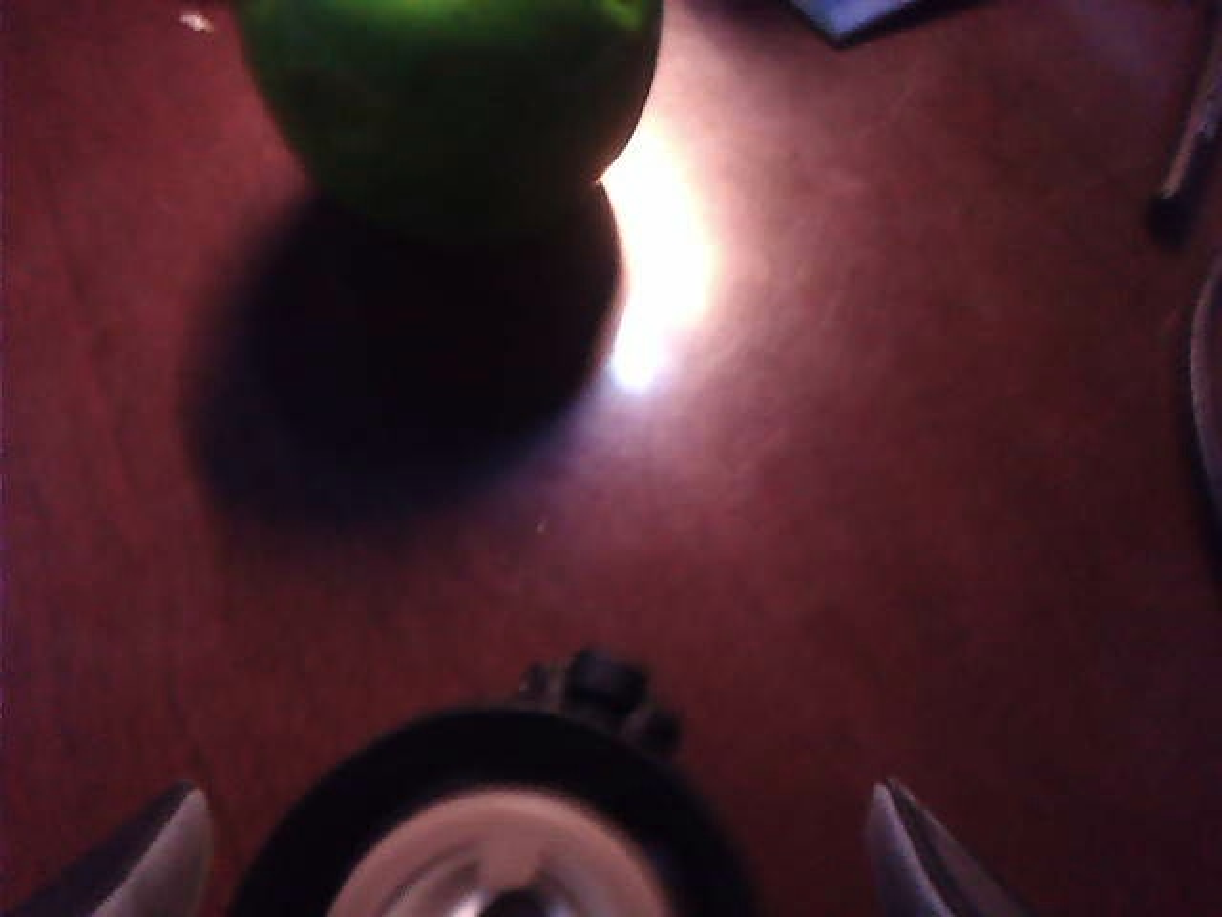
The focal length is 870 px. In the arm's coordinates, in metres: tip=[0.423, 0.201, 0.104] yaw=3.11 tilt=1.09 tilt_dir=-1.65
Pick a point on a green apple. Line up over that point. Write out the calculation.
Green apple: pixel (455, 119)
Spot straight below the gripper: (540, 807)
Offset right in the image: about -0.020 m
Offset up in the image: about 0.101 m
Image right, in the arm's axes = (cos(yaw), sin(yaw)) = (cos(3.11), sin(3.11)) = (-1.000, 0.032)
Image up, in the arm's axes = (-sin(yaw), cos(yaw)) = (-0.032, -1.000)
Move = offset right * image right + offset up * image up = -0.020 * (-1.000, 0.032) + 0.101 * (-0.032, -1.000) = (0.017, -0.102) m
New position = tip + move = (0.423, 0.201) + (0.017, -0.102) = (0.440, 0.099) m
Length of the move = sqrt(0.017^2 + (-0.102)^2) = 0.103 m
Already lined up (within 0.02 m)? 0.103 >= 0.02, so no
